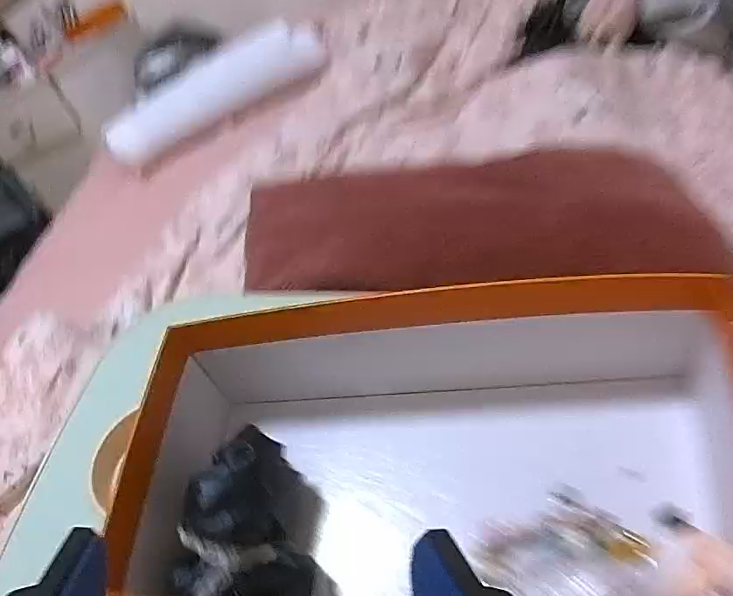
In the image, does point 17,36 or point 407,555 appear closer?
point 407,555

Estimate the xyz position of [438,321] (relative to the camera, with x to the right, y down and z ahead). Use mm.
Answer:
(28, 8, 207)

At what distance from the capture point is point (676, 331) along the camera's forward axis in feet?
0.623

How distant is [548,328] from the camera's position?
0.203 metres

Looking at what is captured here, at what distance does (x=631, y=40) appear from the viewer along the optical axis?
2.182 ft

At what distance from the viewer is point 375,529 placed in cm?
21.1

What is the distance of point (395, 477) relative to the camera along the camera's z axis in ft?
0.737

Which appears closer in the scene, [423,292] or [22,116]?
[423,292]

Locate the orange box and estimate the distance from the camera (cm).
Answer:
(471, 294), 19.5 cm

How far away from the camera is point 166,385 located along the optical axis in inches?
8.50

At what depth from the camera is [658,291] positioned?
0.588 feet

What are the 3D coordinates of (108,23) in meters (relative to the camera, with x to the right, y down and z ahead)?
(-0.591, -0.736, 1.141)

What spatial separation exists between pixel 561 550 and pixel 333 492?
0.344ft

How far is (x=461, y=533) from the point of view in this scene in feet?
0.643

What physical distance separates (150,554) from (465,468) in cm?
13.4

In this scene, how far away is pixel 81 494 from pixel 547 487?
0.869ft

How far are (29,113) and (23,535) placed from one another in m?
1.227
